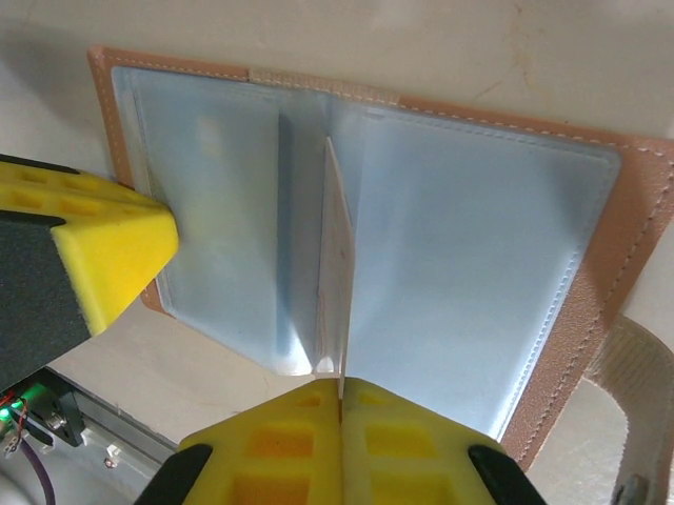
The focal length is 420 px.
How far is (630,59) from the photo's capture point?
75mm

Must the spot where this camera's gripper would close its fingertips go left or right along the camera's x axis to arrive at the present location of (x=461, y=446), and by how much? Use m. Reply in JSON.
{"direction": "right", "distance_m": 0.018}

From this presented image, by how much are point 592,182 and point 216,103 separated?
0.09 metres

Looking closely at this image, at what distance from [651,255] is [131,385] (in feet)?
0.83

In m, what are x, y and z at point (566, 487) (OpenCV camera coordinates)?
(0.071, 0.073, 0.126)

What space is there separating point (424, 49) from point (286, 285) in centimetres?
7.5

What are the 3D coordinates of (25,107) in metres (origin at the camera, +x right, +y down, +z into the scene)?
(-0.124, -0.058, 0.164)

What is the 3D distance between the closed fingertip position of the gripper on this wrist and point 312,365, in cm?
4.8

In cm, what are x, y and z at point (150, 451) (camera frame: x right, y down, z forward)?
(-12.4, 13.4, 27.5)

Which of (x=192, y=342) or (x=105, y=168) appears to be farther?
(x=192, y=342)

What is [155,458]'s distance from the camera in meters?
0.28

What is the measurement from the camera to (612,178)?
0.253 feet

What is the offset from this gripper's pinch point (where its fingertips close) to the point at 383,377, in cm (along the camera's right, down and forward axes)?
(1.3, 0.4, 3.1)

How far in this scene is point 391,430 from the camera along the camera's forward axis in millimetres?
71

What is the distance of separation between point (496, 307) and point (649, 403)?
1.41 inches

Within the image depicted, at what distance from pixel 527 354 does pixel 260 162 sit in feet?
0.28

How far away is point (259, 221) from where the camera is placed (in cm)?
12.1

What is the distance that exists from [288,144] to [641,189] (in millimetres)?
77

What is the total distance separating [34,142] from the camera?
0.17 m

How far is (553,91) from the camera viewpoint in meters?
0.08

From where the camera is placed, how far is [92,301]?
113 millimetres

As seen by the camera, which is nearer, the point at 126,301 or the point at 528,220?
the point at 528,220

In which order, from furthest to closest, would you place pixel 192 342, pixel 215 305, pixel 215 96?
pixel 192 342 > pixel 215 305 > pixel 215 96

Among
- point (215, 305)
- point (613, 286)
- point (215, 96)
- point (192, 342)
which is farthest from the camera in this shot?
point (192, 342)

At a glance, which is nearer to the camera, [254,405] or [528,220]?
[528,220]

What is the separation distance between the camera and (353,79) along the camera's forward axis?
0.10 meters

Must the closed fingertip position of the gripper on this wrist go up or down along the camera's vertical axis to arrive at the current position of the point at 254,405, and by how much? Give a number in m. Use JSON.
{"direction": "down", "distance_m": 0.036}
